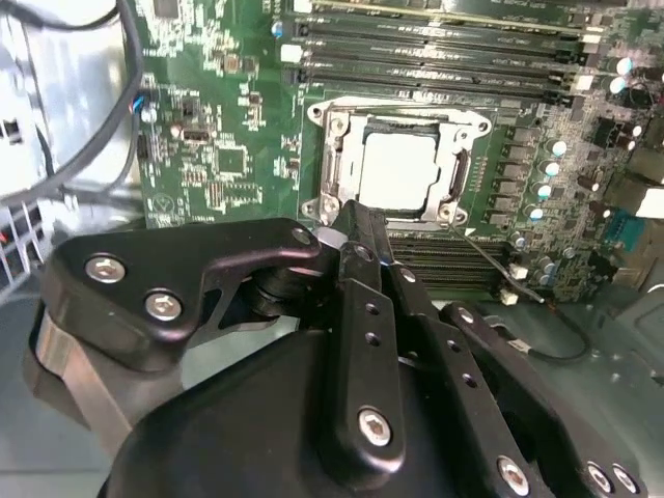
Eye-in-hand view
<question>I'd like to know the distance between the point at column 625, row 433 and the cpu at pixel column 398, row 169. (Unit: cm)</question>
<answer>17.5 cm</answer>
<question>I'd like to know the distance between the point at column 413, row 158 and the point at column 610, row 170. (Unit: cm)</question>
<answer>12.8 cm</answer>
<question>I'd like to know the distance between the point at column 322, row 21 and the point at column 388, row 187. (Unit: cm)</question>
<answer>9.3 cm</answer>
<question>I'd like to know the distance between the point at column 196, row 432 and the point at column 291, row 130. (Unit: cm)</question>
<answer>19.0 cm</answer>
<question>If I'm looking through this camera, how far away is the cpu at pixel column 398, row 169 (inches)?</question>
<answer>9.1 in</answer>
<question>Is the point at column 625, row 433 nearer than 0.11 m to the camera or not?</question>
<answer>nope</answer>
